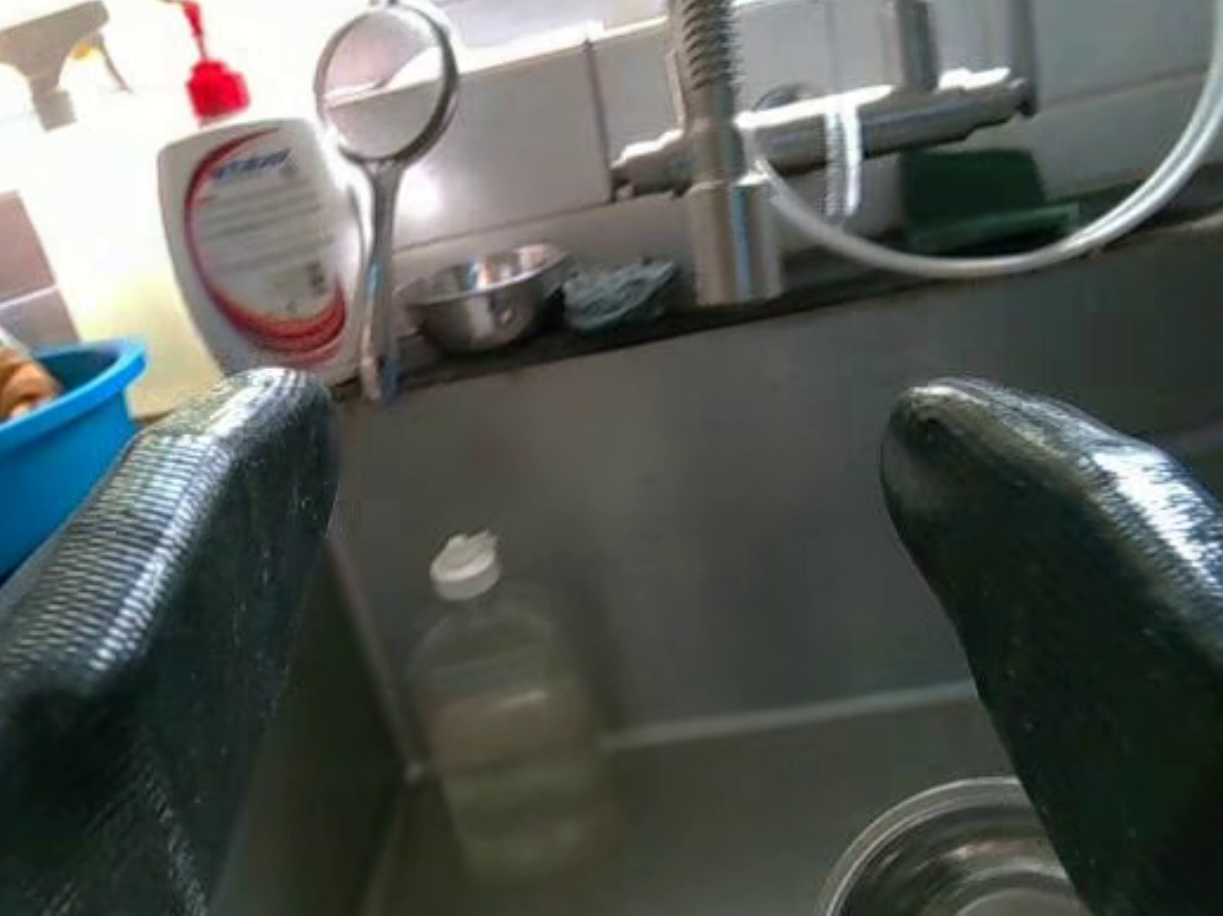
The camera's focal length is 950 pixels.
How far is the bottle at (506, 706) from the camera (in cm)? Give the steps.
Physical size ≈ 7.4 cm
Edge pixels: (425, 728), (585, 685)
Size in pixels = √((585 − 425)² + (728 − 685)²) = 166 px
Distance from the camera = focal length × physical size ÷ size in pixels = 950 × 7.4 ÷ 166 = 42.3 cm
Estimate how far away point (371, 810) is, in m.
0.45
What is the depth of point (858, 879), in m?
0.34
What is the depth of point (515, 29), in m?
0.48
